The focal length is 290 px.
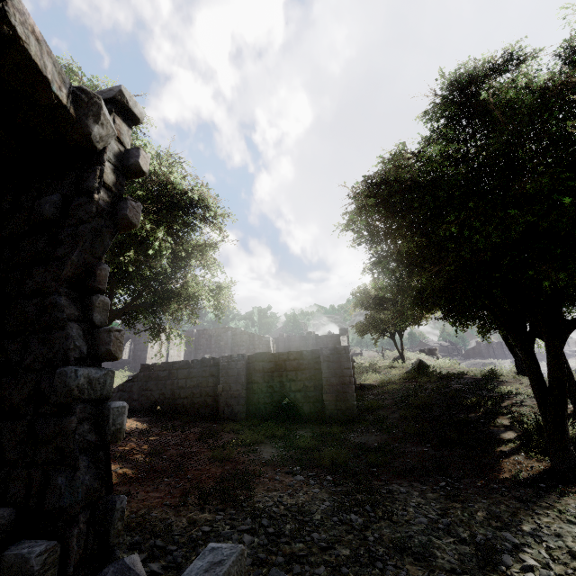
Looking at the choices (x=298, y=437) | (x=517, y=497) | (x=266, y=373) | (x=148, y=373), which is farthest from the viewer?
(x=148, y=373)

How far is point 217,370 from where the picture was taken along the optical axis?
1443 centimetres

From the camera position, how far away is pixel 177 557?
418cm

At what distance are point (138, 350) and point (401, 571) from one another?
3960cm

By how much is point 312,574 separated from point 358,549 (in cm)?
92

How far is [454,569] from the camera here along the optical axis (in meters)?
4.08

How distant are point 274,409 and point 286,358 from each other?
2387mm

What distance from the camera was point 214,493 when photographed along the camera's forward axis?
229 inches

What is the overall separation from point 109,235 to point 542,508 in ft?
28.6

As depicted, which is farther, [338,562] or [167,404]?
[167,404]

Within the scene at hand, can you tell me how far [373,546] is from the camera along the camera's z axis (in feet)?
15.0

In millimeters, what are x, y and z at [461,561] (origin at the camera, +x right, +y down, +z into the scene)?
(2550, 4020, 4238)

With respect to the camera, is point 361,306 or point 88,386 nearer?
point 88,386

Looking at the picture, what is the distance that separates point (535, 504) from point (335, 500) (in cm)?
382

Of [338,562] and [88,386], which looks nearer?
[88,386]

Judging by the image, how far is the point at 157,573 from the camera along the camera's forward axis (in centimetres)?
389

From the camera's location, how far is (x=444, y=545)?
4.58 meters

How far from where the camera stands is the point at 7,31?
2.50 m

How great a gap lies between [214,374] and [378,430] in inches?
316

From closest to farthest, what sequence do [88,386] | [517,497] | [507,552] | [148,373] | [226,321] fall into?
1. [88,386]
2. [507,552]
3. [517,497]
4. [148,373]
5. [226,321]

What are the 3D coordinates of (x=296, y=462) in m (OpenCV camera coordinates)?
(0.24, 4.92, 8.14)

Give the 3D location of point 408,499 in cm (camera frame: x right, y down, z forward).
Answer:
(251, 443, 602)

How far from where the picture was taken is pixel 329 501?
19.5ft
